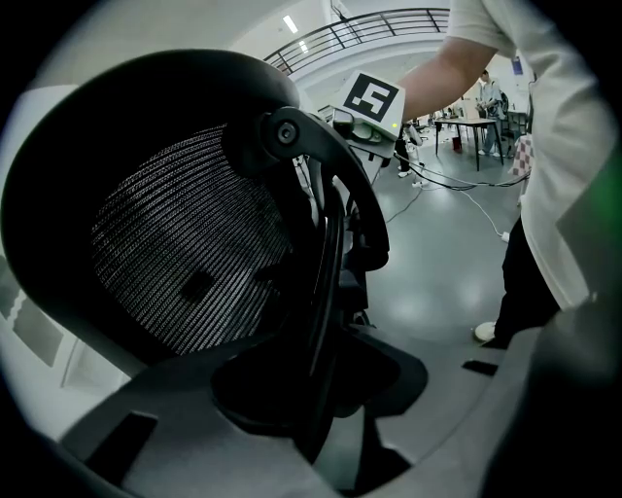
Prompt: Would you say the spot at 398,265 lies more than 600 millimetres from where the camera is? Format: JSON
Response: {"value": true}

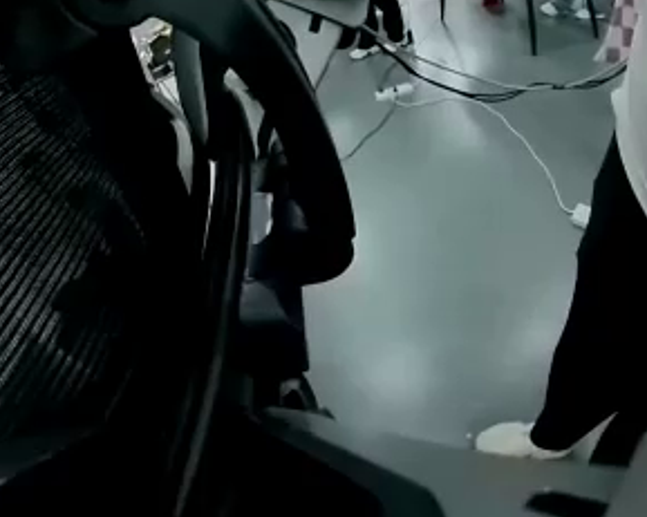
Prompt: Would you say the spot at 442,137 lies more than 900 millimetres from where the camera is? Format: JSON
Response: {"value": true}

